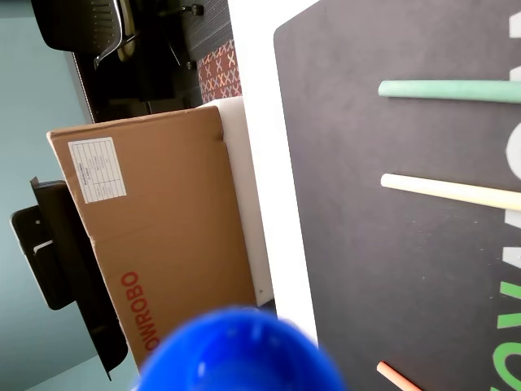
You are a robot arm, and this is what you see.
[request] What's the minimum gripper opening that fits around the brown cardboard box?
[reply] 21.7 cm
[request] What's the depth of the brown cardboard box in this frame?
[reply] 42.3 cm
[request] Length of the brown cardboard box (longest side)?
[reply] 33.0 cm
